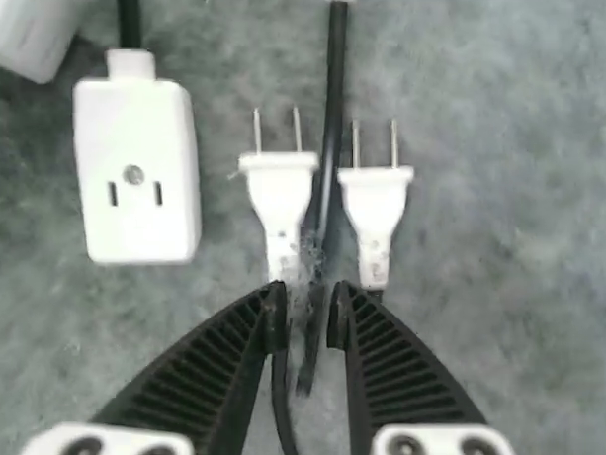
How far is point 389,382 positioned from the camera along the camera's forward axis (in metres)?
0.09

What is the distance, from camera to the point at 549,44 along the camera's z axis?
0.14 meters

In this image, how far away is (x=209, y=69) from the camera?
0.452ft

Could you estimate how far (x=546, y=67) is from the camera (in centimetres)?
14.6

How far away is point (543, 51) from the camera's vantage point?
145 millimetres

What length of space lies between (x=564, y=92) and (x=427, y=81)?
0.05 meters

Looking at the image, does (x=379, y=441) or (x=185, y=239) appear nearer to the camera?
(x=379, y=441)

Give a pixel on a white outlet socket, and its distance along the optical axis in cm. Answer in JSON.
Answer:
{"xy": [137, 184], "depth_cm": 12.3}

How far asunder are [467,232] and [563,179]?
0.04 meters

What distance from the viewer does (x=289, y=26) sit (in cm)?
13.8

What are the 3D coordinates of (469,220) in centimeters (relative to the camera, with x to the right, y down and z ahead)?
(5.7, -0.3, 15.1)

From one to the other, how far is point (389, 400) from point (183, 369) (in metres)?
0.04

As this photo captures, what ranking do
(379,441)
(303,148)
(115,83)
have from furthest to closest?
(303,148) → (115,83) → (379,441)

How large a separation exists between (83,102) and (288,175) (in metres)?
0.06

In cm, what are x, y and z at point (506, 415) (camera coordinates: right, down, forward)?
(7.5, 7.0, 16.4)

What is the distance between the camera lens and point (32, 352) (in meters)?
0.15

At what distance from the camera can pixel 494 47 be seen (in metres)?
0.14

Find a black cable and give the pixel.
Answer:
[330,135]

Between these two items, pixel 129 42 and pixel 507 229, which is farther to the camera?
pixel 507 229
